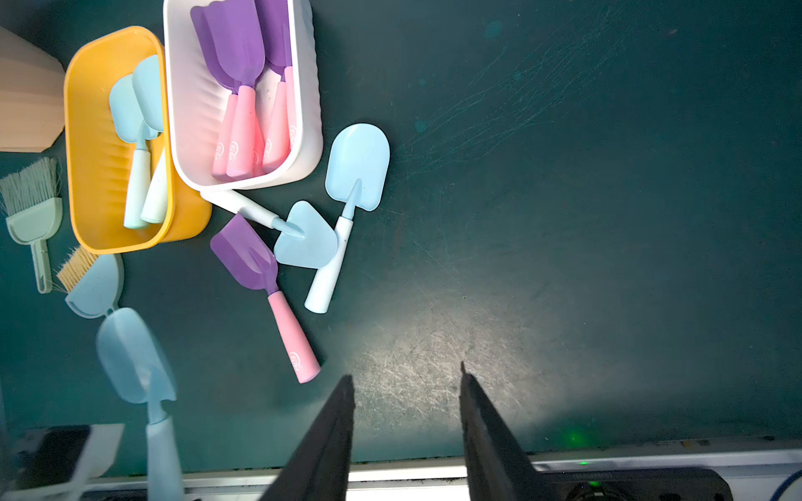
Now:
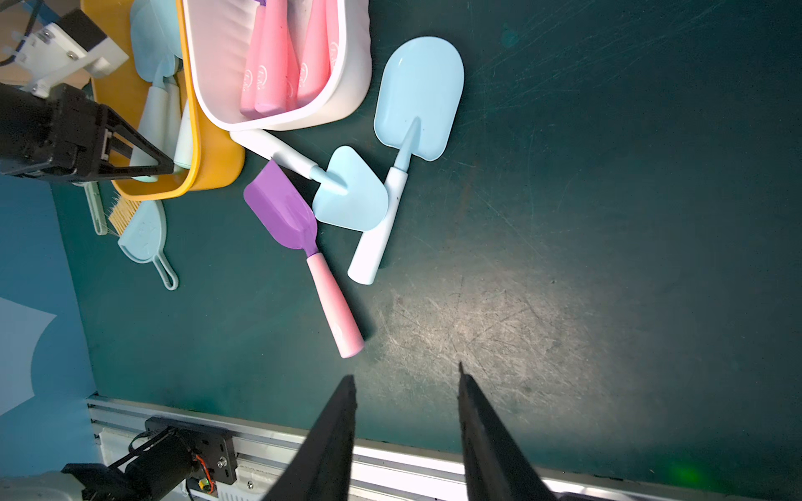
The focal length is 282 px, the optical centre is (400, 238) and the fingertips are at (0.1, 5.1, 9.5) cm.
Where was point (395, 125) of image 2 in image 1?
[342, 184]
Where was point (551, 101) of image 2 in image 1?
[450, 168]
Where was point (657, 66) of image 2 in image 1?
[512, 146]
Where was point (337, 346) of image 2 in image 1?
[296, 373]
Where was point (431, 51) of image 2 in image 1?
[366, 133]
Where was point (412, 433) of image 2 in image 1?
[365, 448]
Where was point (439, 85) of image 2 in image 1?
[373, 156]
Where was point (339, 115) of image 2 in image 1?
[297, 177]
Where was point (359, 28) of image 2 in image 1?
[312, 116]
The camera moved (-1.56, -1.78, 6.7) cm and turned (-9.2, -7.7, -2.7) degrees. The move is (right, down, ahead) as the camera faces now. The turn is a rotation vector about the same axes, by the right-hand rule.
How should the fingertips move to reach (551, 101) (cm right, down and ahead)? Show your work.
Same point in image 1: (450, 168)
Lens distortion: small
Corrected for the turn = (450, 168) rotated by (9.2, 7.7, 2.7) degrees = (499, 118)
Disparity in x = 499 - 551 = -52 px
Pixels from centre = 499 - 400 = 99 px
Depth = (focal length * move right - pixels from centre * move ahead) / disparity = (282 * (-1.56) - 99 * 6.7) / (-52) = (-439.92 - 663.3) / (-52) = -1103.22 / (-52) = 21.2 cm
Right of the camera: about 11.4 cm
Down from the camera: about -9.6 cm
From the fingertips = (right, down, depth) - fingertips = (11.4, -9.6, 21.2) - (0.1, 5.1, 9.5) = (11.3, -14.7, 11.7) cm
Is that point where the fingertips would close? no
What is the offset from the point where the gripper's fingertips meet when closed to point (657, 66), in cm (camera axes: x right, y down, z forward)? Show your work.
Same point in image 1: (512, 146)
Lens distortion: small
Corrected for the turn = (512, 146) rotated by (9.2, 7.7, 2.7) degrees = (575, 91)
Disparity in x = 575 - 657 = -82 px
Pixels from centre = 575 - 400 = 175 px
Depth = (focal length * move right - pixels from centre * move ahead) / disparity = (282 * (-1.56) - 175 * 6.7) / (-82) = (-439.92 - 1172.5) / (-82) = -1612.42 / (-82) = 19.7 cm
Right of the camera: about 18.1 cm
Down from the camera: about -11.3 cm
From the fingertips = (right, down, depth) - fingertips = (18.1, -11.3, 19.7) - (0.1, 5.1, 9.5) = (18.0, -16.4, 10.2) cm
Is that point where the fingertips would close? no
